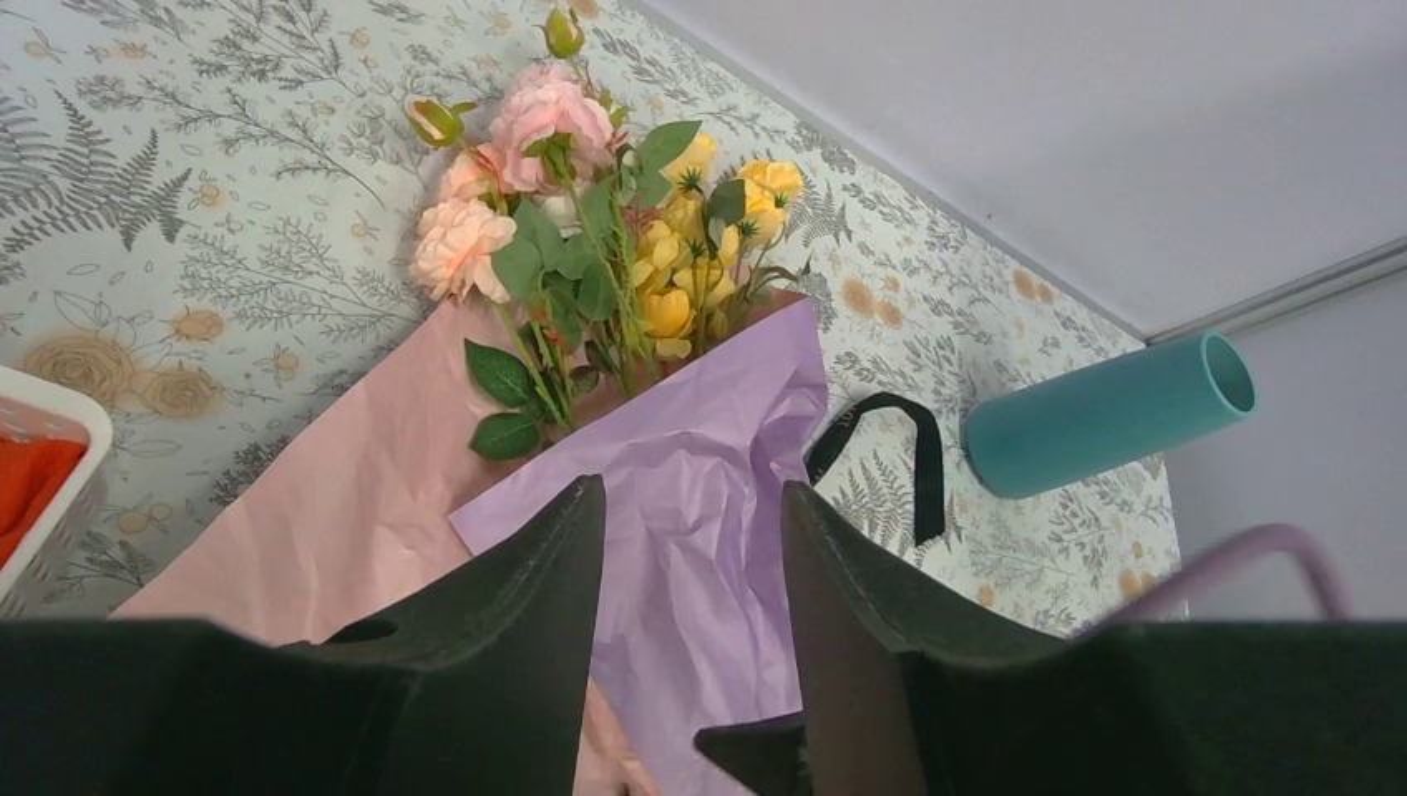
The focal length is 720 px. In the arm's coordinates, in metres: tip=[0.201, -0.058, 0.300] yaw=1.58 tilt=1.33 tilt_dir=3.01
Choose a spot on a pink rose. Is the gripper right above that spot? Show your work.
Pink rose: pixel (467, 231)
Going straight down, the gripper lands at: (427, 629)
Error right in the image ≈ -0.021 m (as if seen from straight overhead; perspective puts the point's pixel right of the landing spot)
Error up in the image ≈ 0.215 m
Image right, in the arm's axes = (cos(yaw), sin(yaw)) = (cos(1.58), sin(1.58)) = (-0.009, 1.000)
Image up, in the arm's axes = (-sin(yaw), cos(yaw)) = (-1.000, -0.009)
Move = error right × image right + error up × image up = -0.021 × (-0.009, 1.000) + 0.215 × (-1.000, -0.009) = (-0.215, -0.023) m
New position = tip + move = (0.201, -0.058) + (-0.215, -0.023) = (-0.014, -0.081) m
Distance to move = √((-0.215)² + (-0.023)²) = 0.216 m
Lined up (within 0.02 m)? 0.216 ≥ 0.02, so no
